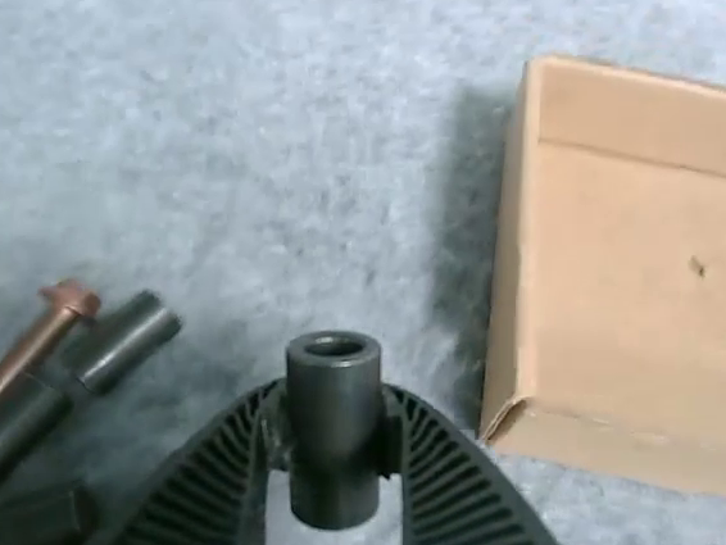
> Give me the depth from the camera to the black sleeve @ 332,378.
Depth: 10.8 cm.
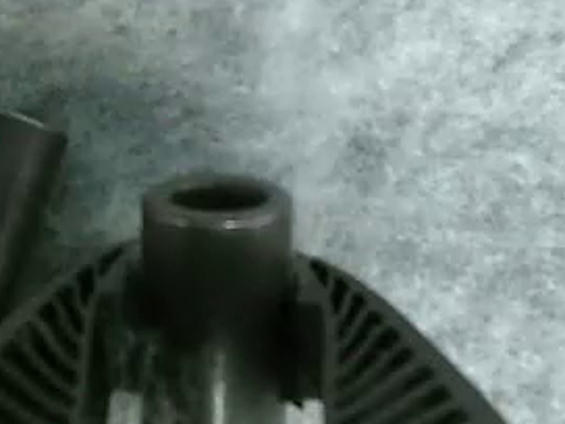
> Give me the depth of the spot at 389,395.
Depth: 10.2 cm.
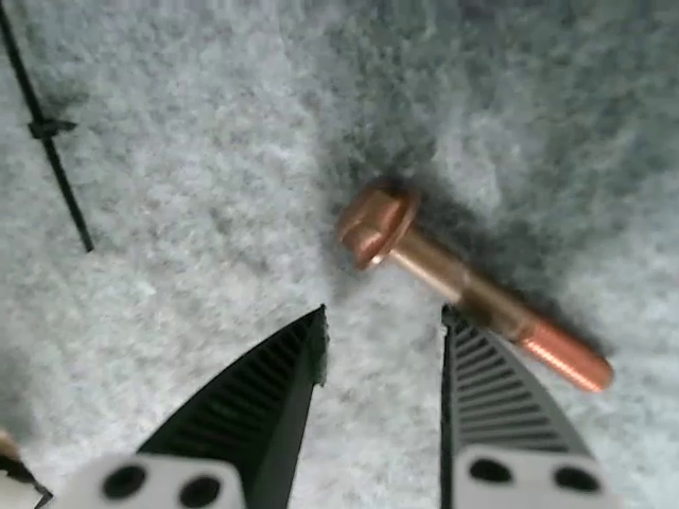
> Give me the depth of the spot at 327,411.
Depth: 15.1 cm.
